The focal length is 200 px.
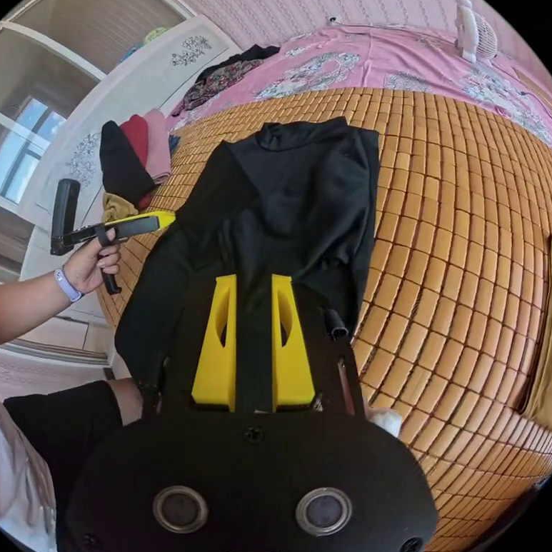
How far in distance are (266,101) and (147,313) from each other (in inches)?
23.64

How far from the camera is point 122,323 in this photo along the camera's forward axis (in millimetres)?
369

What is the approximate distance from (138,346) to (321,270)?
36.3 cm

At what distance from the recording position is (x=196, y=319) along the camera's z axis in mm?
82

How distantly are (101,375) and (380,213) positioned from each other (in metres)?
2.102

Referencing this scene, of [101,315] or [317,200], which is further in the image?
[101,315]

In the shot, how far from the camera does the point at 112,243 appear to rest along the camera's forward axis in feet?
0.775

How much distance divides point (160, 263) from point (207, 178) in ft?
0.681

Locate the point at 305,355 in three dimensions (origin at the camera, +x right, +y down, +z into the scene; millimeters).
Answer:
(11, 30, 72)

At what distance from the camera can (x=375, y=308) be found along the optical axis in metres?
0.190

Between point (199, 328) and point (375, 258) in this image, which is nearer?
point (199, 328)

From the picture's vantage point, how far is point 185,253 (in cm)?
32.9

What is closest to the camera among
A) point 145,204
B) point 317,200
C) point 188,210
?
point 317,200

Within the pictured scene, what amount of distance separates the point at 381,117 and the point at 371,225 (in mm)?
223

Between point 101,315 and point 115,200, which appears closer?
point 115,200

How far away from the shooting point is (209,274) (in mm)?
295

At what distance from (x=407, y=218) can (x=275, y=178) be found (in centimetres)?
20.7

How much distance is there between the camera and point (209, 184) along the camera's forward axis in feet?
1.231

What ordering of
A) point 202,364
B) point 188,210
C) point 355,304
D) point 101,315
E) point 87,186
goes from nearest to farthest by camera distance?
point 202,364 < point 355,304 < point 188,210 < point 87,186 < point 101,315

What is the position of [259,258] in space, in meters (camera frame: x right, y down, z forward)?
(-0.022, -0.023, 0.263)

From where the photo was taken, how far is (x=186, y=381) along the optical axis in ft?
0.192

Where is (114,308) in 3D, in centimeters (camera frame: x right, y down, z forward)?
(-42.9, 8.9, 42.1)

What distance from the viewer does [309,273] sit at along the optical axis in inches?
8.97
